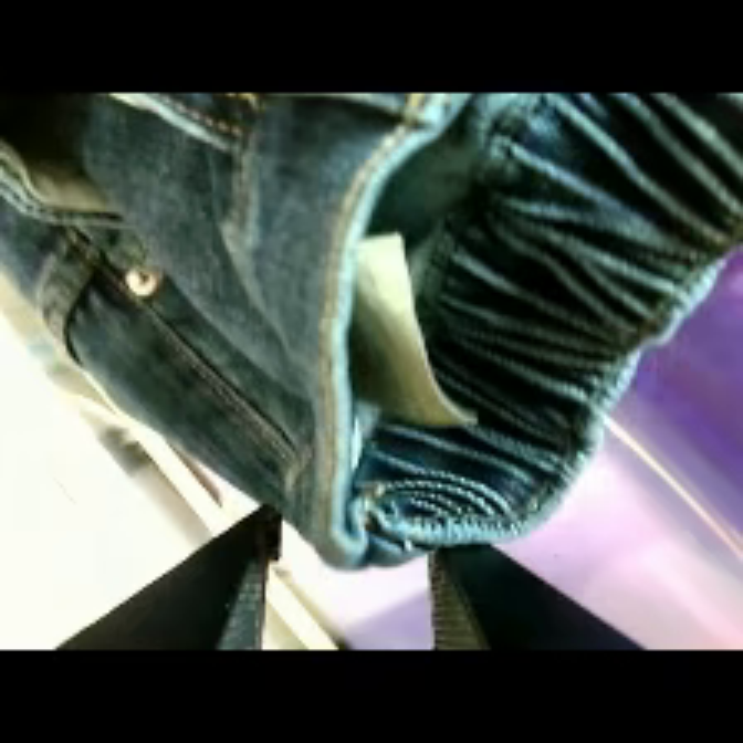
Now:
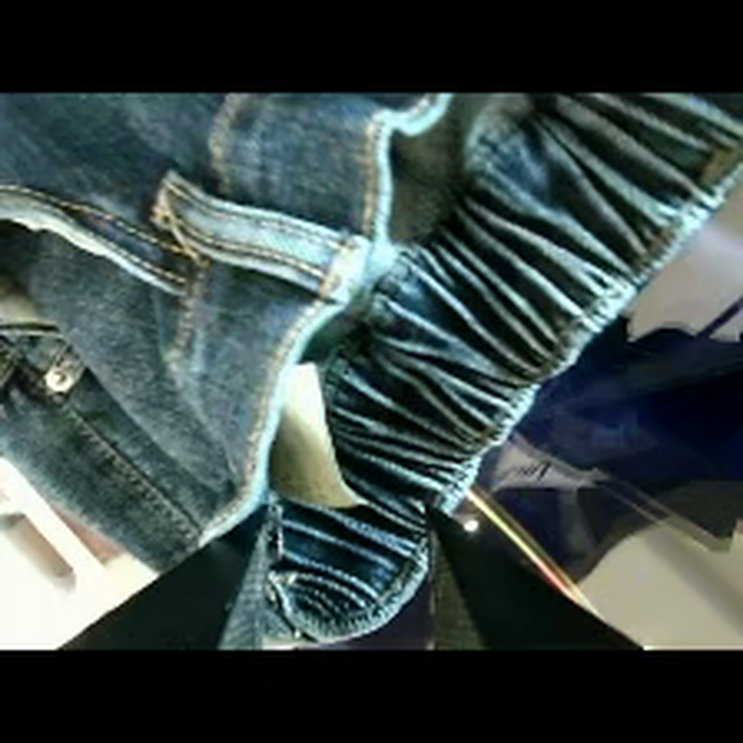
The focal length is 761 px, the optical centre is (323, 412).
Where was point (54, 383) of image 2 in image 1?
[136, 285]
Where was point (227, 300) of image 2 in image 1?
[286, 147]
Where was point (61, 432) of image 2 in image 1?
[143, 340]
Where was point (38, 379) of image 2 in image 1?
[119, 282]
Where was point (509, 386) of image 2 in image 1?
[680, 262]
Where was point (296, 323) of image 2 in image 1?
[370, 160]
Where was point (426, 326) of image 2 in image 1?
[563, 179]
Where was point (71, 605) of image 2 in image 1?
[185, 532]
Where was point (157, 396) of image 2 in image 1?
[225, 289]
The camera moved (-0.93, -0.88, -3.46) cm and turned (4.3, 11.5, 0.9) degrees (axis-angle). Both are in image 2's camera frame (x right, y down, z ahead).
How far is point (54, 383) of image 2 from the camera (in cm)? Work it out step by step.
Match in image 1: (136, 285)
Lens distortion: small
With the camera's turn undone = (136, 285) rotated by (-4.3, -11.5, -0.9) degrees = (-36, 340)
Shift in x = -36 - 54 = -90 px
Pixels from centre = -36 - 323 = -359 px
Depth = (focal length × move right - pixels from centre × move ahead) / shift = (761 × (-0.93) - (-359) × (-3.46)) / (-90) = (-707.73 - 1242.14) / (-90) = -1949.87 / (-90) = 21.7 cm
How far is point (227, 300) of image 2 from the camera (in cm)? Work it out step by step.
Match in image 1: (286, 147)
Lens distortion: small
With the camera's turn undone = (286, 147) rotated by (-4.3, -11.5, -0.9) degrees = (128, 204)
Shift in x = 128 - 227 = -99 px
Pixels from centre = 128 - 323 = -195 px
Depth = (focal length × move right - pixels from centre × move ahead) / shift = (761 × (-0.93) - (-195) × (-3.46)) / (-99) = (-707.73 - 674.7) / (-99) = -1382.43 / (-99) = 14.0 cm
